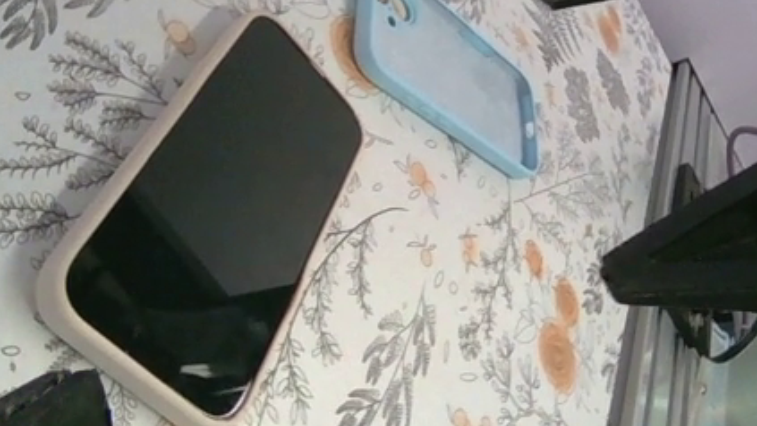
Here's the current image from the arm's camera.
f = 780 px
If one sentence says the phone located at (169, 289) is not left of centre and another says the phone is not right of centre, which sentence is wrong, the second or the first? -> the first
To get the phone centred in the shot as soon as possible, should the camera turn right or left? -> left
